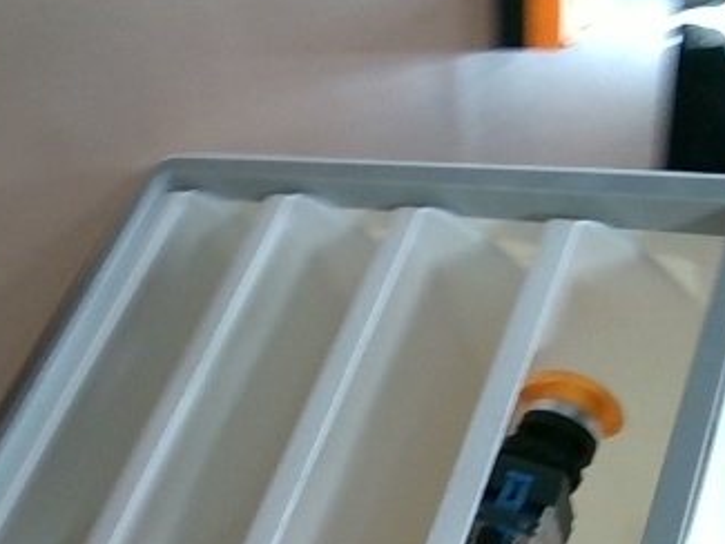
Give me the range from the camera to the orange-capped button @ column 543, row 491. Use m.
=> 0.29 metres.
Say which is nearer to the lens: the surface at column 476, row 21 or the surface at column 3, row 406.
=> The surface at column 3, row 406.
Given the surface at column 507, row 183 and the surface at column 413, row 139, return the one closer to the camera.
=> The surface at column 507, row 183.
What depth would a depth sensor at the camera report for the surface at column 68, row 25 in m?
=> 0.39 metres.
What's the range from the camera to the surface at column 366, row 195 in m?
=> 0.39 metres.
